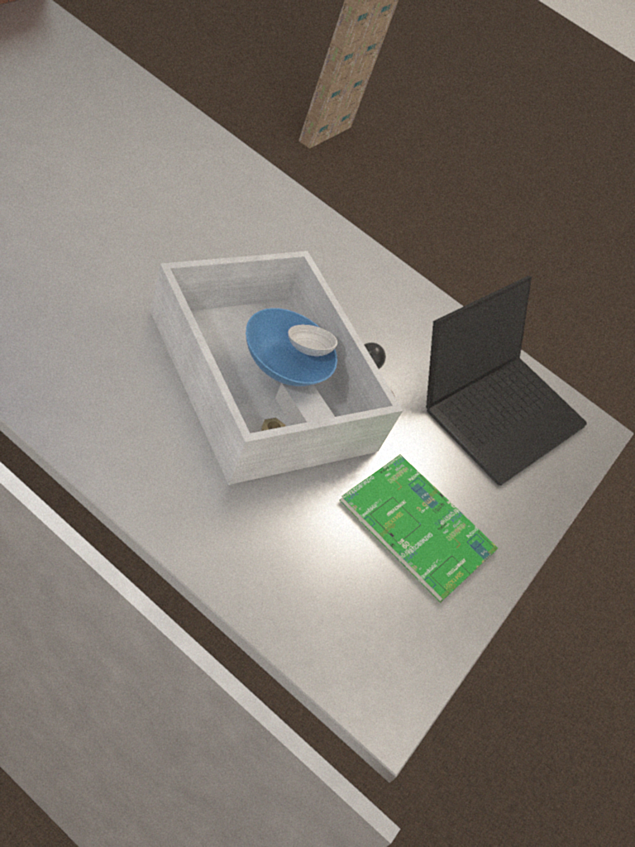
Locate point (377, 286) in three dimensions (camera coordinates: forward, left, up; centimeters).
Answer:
(188.2, -12.9, 29.3)

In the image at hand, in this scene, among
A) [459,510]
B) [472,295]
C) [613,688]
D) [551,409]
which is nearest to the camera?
[459,510]

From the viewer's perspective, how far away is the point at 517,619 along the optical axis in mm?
2453

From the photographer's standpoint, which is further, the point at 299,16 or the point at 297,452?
the point at 299,16

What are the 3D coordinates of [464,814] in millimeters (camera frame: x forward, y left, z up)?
(2064, -345, -919)

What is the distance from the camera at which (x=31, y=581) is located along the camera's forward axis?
1.194 m

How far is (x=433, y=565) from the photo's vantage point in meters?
1.457

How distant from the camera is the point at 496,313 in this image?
1.720m

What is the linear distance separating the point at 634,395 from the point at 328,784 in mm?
2577

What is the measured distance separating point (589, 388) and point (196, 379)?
2060 millimetres

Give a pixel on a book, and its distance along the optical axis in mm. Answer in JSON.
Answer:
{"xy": [419, 526], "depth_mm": 1498}

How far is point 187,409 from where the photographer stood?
59.89 inches

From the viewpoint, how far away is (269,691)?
210.9cm

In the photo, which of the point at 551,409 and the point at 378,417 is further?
the point at 551,409

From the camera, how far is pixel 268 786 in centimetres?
107.2

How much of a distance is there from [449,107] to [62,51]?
2495mm

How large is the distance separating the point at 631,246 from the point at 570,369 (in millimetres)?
994

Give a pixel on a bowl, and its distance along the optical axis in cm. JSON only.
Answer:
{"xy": [312, 340], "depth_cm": 160.6}

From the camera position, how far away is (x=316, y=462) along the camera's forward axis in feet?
4.994
